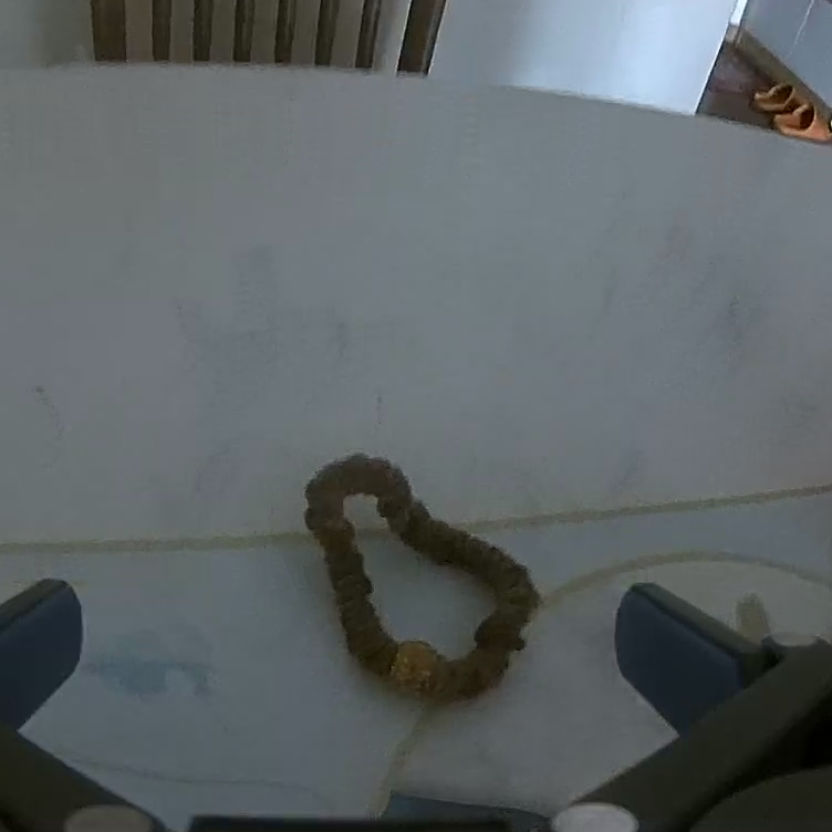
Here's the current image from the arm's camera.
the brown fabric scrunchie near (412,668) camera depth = 22.1cm
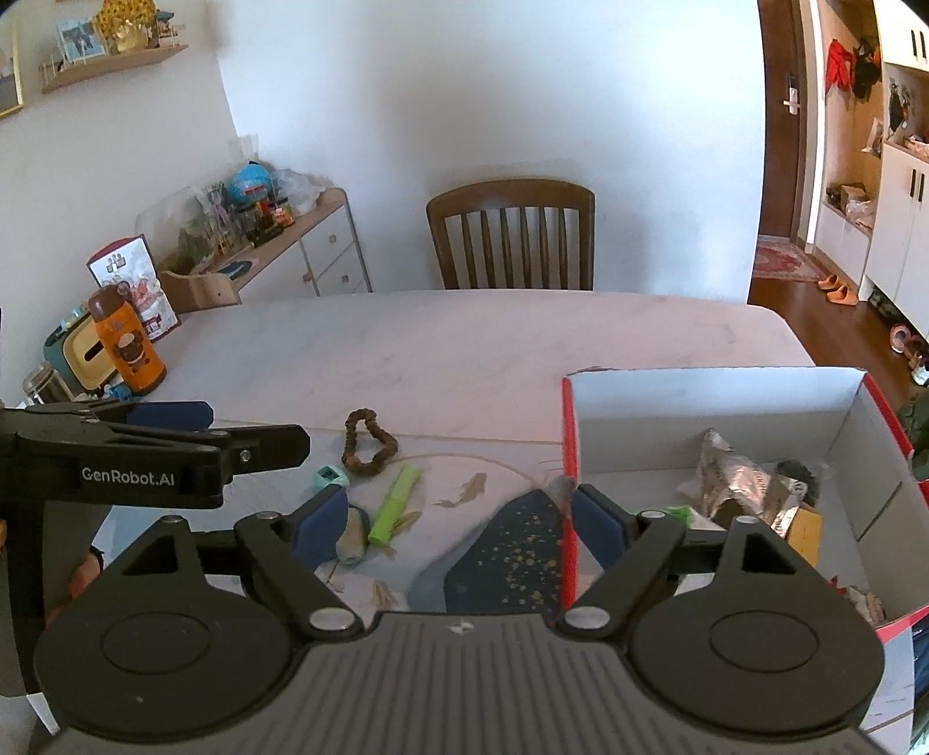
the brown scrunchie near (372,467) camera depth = 40.5cm
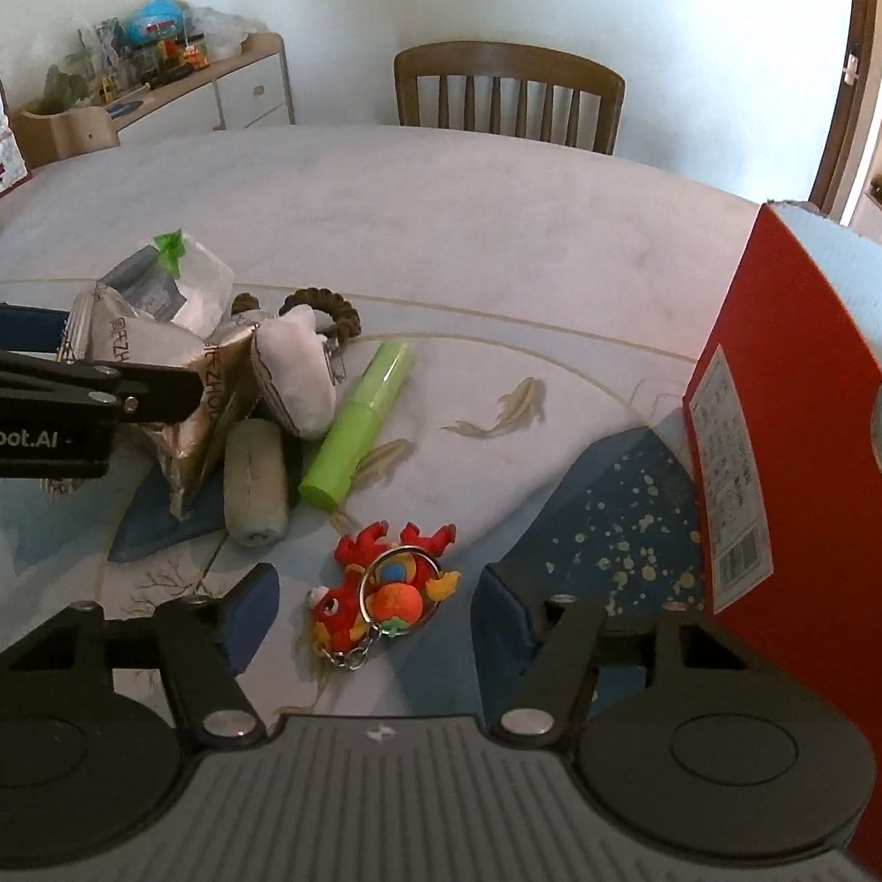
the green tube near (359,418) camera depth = 19.8cm
